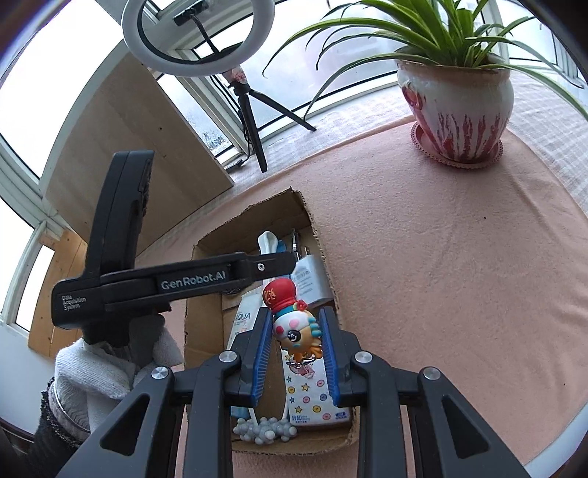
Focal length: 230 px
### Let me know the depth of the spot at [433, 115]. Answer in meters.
I'd estimate 0.185 m.

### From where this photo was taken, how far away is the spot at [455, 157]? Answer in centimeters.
It's roughly 22.8 cm from the lens.

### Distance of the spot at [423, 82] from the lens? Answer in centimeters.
15.7 cm or so.

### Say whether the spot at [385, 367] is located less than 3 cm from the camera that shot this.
No

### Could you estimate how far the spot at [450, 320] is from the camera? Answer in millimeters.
The spot at [450, 320] sits about 169 mm away.

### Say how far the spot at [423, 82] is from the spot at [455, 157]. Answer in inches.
My estimate is 4.7 in.

